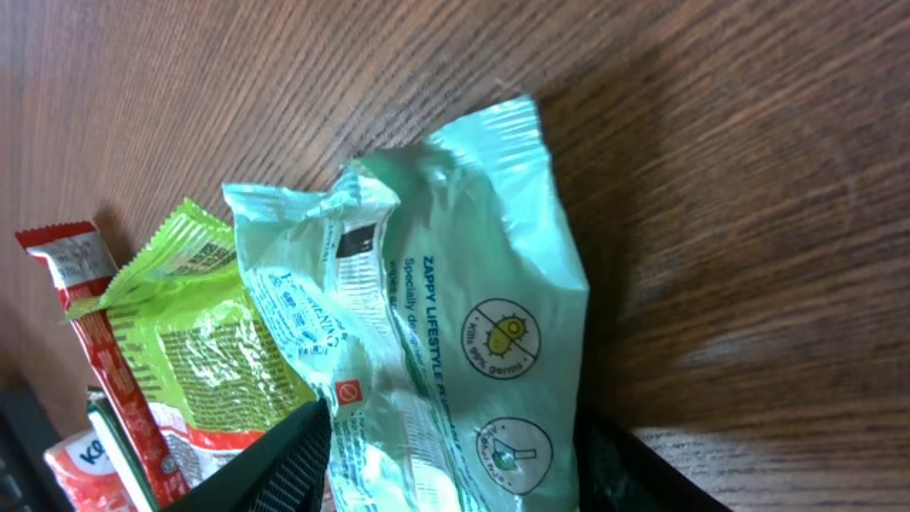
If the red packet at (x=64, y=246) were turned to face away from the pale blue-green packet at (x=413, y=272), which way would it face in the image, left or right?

left

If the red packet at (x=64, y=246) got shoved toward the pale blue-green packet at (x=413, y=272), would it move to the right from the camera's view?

yes

